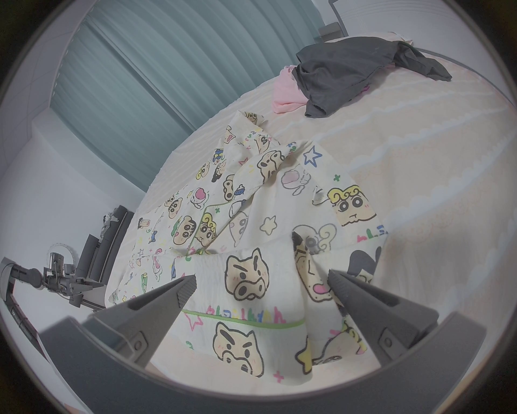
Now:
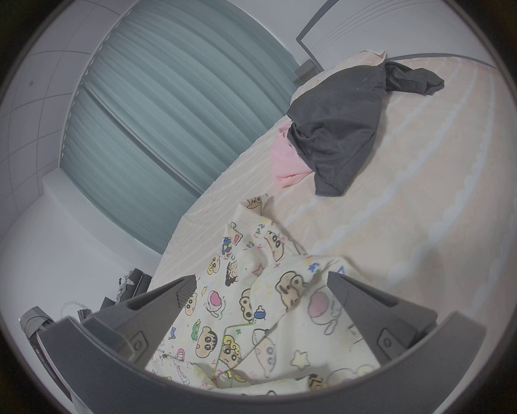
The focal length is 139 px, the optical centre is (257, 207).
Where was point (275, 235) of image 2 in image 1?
[263, 137]
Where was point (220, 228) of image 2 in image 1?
[213, 147]
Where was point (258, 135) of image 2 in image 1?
[265, 79]
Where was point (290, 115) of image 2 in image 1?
[299, 56]
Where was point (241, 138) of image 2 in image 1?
[246, 81]
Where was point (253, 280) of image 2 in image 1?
[238, 168]
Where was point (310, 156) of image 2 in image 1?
[307, 88]
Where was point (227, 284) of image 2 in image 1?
[213, 180]
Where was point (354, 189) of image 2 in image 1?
[337, 114]
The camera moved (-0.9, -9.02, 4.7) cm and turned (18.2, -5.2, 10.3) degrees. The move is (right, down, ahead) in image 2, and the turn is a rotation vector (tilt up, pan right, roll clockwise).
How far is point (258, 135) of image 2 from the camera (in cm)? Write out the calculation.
Match in image 1: (265, 79)
Lens distortion: too large to triangulate
Depth ≈ 131.1 cm
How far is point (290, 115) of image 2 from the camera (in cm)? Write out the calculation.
Match in image 1: (299, 56)
Lens distortion: too large to triangulate
Depth ≈ 30.4 cm
